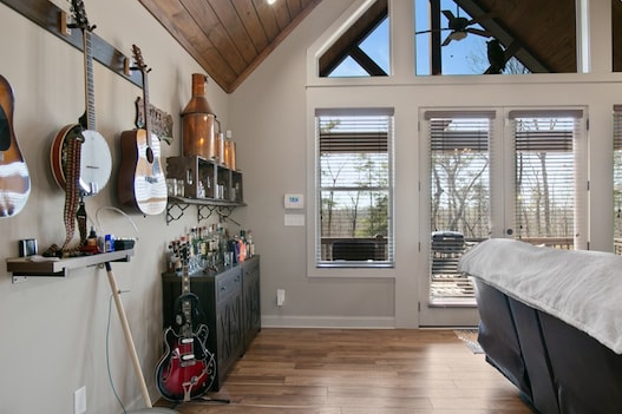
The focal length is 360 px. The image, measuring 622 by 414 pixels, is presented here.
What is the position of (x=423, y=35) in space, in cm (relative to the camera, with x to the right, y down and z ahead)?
(127, -193, 409)

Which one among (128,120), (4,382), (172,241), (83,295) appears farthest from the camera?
(172,241)

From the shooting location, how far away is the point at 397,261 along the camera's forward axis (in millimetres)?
3958

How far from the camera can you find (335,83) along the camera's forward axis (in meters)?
4.03

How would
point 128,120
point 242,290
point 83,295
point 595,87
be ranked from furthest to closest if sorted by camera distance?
point 595,87
point 242,290
point 128,120
point 83,295

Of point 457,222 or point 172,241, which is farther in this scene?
point 457,222

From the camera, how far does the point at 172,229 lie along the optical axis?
2.76 m

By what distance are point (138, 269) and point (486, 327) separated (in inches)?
97.9

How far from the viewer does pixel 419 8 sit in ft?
13.5

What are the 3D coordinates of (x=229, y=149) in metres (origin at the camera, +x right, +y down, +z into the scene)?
(-0.80, -0.57, 3.56)

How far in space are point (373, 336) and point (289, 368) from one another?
111 cm

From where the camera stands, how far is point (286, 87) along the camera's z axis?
4072 mm

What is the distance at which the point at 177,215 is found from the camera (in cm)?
284

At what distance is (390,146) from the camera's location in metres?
4.04

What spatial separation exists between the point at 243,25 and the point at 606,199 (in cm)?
420

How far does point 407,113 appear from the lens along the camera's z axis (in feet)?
13.1

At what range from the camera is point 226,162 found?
3467mm

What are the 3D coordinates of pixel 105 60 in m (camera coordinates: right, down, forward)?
(-1.12, -0.80, 1.98)

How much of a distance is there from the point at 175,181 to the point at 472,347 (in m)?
3.00

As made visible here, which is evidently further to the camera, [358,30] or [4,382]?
[358,30]

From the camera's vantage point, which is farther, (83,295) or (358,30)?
(358,30)

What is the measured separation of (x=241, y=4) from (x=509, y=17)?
3.11 meters

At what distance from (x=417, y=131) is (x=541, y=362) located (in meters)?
2.63
